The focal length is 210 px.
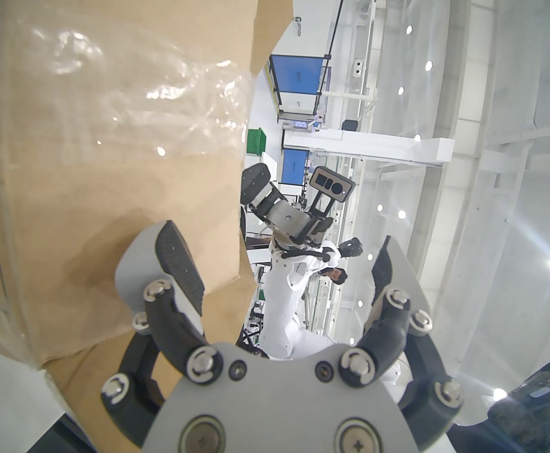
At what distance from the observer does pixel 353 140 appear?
199.84 inches

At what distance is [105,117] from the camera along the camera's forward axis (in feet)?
0.297

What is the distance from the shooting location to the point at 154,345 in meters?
0.077

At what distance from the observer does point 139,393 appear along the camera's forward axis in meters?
0.062

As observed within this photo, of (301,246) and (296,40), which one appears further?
(296,40)

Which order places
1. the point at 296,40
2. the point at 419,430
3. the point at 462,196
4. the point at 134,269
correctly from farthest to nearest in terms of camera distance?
the point at 462,196, the point at 296,40, the point at 134,269, the point at 419,430

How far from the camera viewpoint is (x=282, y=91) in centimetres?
450.3

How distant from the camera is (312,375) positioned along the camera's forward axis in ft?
0.184

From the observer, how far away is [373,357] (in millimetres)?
61

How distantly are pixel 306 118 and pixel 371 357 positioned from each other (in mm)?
6182

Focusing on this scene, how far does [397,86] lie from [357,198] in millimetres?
3125

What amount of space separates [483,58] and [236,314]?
610.6 centimetres

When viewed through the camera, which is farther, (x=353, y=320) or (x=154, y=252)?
(x=353, y=320)

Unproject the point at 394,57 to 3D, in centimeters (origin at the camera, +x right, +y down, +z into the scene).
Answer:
(288.9, -434.5, 497.8)

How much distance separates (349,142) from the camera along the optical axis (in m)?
5.115

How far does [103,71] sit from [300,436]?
15.1cm

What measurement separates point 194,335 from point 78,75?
0.370 ft

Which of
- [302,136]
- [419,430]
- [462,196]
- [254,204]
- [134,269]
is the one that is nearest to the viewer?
[419,430]

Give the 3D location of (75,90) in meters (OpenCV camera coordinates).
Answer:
(-0.084, -0.055, 0.076)

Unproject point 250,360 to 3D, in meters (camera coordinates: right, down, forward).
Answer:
(-0.009, 0.040, 0.059)

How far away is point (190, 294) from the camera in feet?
0.297

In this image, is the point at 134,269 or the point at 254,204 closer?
the point at 134,269

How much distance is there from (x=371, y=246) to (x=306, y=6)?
5.760m
